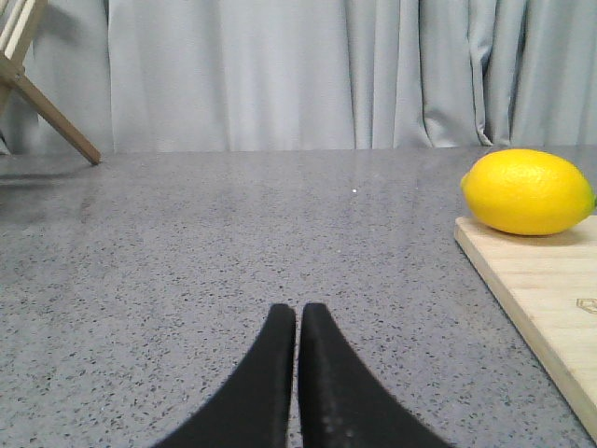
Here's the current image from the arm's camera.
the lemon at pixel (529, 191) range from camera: 320 millimeters
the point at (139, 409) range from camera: 224 millimeters
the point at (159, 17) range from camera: 645 millimeters
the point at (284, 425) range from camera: 67 millimeters
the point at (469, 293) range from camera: 313 millimeters
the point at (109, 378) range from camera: 245 millimeters
